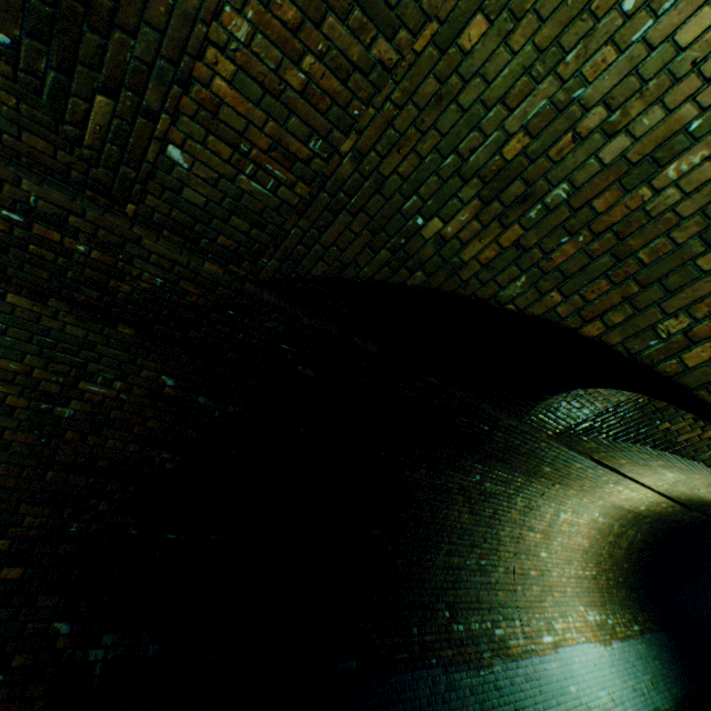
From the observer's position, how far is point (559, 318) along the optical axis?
85.7 inches

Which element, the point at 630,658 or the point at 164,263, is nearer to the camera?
the point at 164,263

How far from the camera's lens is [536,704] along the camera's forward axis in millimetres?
5828

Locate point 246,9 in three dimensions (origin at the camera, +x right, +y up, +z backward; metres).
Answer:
(-0.51, 1.62, -1.66)

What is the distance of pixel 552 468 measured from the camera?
621 cm

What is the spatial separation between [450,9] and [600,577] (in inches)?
484

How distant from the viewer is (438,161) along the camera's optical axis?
213 centimetres

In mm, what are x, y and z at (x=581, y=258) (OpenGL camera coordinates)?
(1309, 563, -2059)

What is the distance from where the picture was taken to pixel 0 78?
165cm

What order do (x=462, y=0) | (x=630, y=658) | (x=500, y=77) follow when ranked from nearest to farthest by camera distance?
(x=462, y=0) → (x=500, y=77) → (x=630, y=658)

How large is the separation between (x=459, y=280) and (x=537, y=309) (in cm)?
52

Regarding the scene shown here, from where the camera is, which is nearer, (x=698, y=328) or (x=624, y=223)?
(x=698, y=328)

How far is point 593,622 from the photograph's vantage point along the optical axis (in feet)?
27.2

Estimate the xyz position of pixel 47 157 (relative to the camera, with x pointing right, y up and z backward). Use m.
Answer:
(-1.74, 1.12, -2.00)

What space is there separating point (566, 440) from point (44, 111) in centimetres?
673

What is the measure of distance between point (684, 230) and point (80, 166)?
3294mm

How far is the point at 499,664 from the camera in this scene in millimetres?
5777

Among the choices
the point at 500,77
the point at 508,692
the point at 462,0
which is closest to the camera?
the point at 462,0

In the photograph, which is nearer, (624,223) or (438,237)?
(624,223)

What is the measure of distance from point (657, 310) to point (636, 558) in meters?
13.1

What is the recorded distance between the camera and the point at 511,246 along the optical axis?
7.25 feet

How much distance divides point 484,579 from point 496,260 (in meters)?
6.44

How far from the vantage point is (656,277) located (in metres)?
1.90
